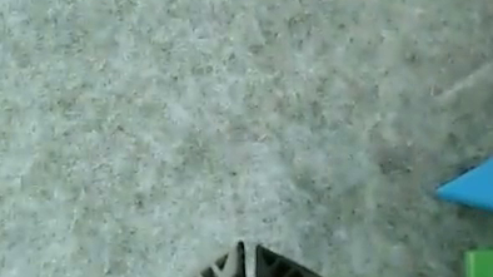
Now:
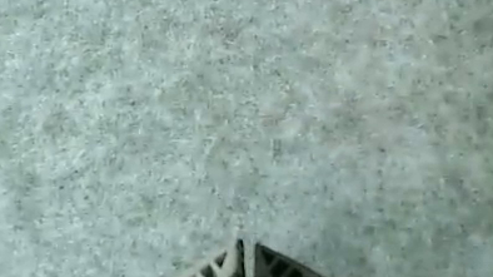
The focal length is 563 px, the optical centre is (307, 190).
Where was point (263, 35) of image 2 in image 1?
[97, 96]
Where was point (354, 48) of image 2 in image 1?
[182, 82]
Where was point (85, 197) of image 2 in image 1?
out of view
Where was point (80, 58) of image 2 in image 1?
out of view
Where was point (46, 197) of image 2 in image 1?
out of view
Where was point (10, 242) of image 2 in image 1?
out of view
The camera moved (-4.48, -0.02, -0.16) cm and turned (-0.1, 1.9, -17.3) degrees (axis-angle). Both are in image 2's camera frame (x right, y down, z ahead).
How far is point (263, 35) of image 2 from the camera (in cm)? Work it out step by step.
Match in image 1: (97, 96)
Lens distortion: small
Corrected for the turn = (97, 96) rotated by (0.1, -1.9, 17.3) degrees = (114, 32)
Disparity in x = 114 - 263 = -149 px
Pixels from centre = 114 - 307 = -193 px
Depth = (focal length * move right - pixels from centre * move ahead) / disparity = (563 * (-4.48) - (-193) * (-0.16)) / (-149) = (-2522.24 - 30.88) / (-149) = -2553.12 / (-149) = 17.1 cm
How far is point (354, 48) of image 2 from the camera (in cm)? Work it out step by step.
Match in image 1: (182, 82)
Lens distortion: small
Corrected for the turn = (182, 82) rotated by (0.1, -1.9, 17.3) degrees = (201, 45)
Disparity in x = 201 - 354 = -153 px
Pixels from centre = 201 - 307 = -106 px
Depth = (focal length * move right - pixels from centre * move ahead) / disparity = (563 * (-4.48) - (-106) * (-0.16)) / (-153) = (-2522.24 - 16.96) / (-153) = -2539.2 / (-153) = 16.6 cm
